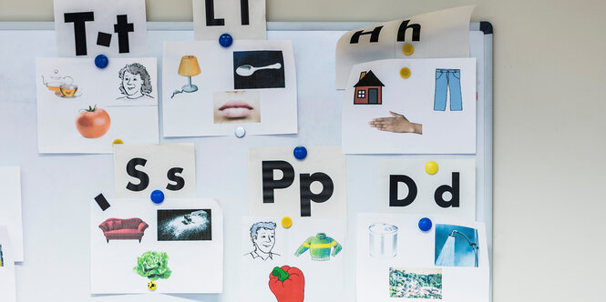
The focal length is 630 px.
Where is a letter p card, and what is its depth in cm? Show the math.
Position in the image: (297, 183)
Opposite edges: (249, 179), (344, 186)
Apparent span = sqrt((344 - 249)^2 + (186 - 179)^2) = 95 px
Actual span: about 21.3 cm
Depth = focal length * actual span / apparent span = 630 * 21.3 / 95 = 141.3 cm
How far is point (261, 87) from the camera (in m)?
1.373
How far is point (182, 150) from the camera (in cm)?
138.4
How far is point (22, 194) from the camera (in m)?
1.393
